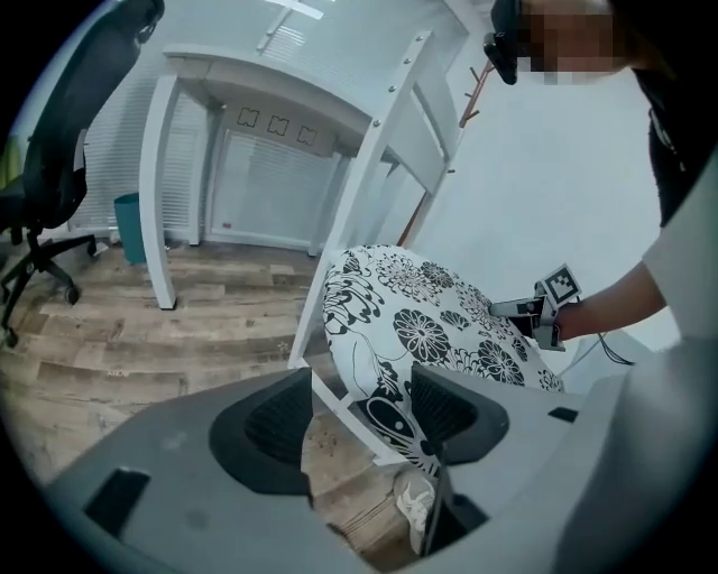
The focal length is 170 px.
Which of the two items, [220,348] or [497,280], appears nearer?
[220,348]

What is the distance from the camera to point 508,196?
0.73 meters

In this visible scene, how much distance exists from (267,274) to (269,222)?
1.174 feet

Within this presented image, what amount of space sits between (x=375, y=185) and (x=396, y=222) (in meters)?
0.38

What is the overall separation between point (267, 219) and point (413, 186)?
3.578 feet

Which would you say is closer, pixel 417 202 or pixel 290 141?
pixel 290 141

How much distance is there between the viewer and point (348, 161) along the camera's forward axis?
894 mm

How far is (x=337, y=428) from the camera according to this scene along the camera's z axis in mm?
399

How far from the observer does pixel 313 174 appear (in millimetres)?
855

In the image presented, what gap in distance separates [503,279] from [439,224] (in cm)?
56.0

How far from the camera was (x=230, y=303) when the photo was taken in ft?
1.82

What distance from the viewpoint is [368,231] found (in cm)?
131.6

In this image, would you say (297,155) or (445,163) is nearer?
(445,163)

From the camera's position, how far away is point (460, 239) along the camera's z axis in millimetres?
985

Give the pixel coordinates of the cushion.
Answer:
[425,325]

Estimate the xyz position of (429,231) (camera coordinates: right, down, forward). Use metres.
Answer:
(0.503, -0.406, 1.157)

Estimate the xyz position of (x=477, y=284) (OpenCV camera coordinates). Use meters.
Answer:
(0.707, -0.016, 0.907)

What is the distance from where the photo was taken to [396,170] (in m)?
1.06
